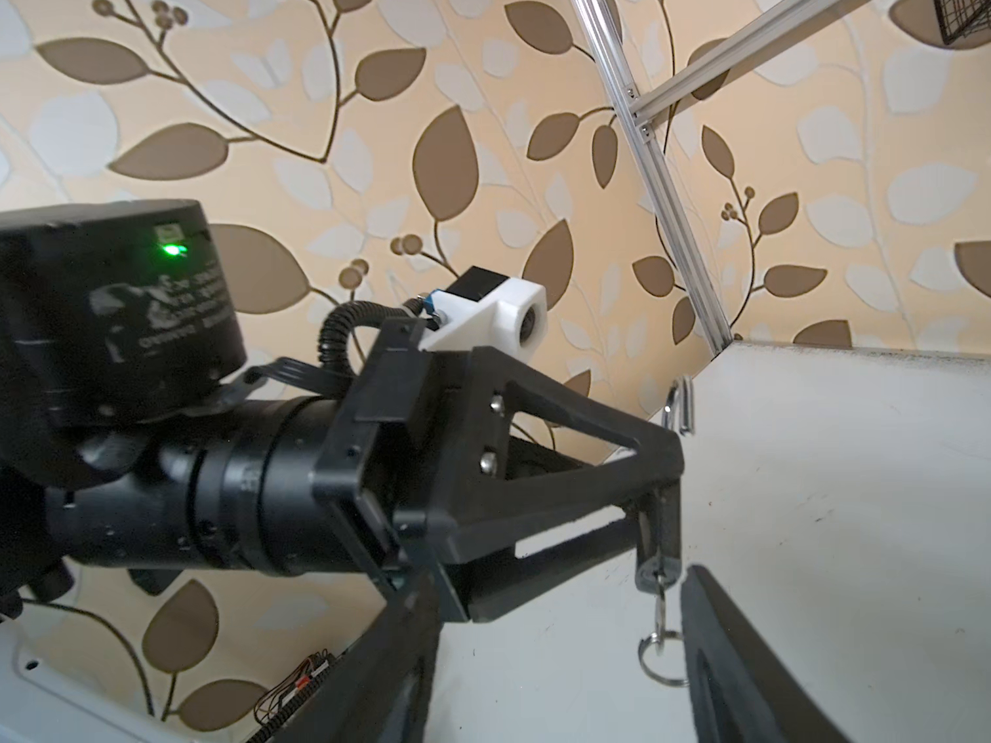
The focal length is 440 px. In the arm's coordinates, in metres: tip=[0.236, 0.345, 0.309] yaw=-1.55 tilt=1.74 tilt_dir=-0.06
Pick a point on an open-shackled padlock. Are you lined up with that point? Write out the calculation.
Open-shackled padlock: pixel (664, 507)
Where the gripper would land if lowered straight down: below the picture
Offset right in the picture ≈ 0.024 m
Offset up in the picture ≈ 0.049 m
Picture right, in the arm's axes = (cos(yaw), sin(yaw)) = (cos(-1.55), sin(-1.55)) = (0.021, -1.000)
Picture up, in the arm's axes = (-sin(yaw), cos(yaw)) = (1.000, 0.021)
Move = offset right * picture right + offset up * picture up = 0.024 * (0.021, -1.000) + 0.049 * (1.000, 0.021) = (0.050, -0.023) m
Goal = tip + move = (0.236, 0.345) + (0.050, -0.023) = (0.286, 0.322) m
Length of the move = sqrt(0.050^2 + (-0.023)^2) = 0.055 m
Lined up (within 0.02 m)? 0.055 >= 0.02, so no
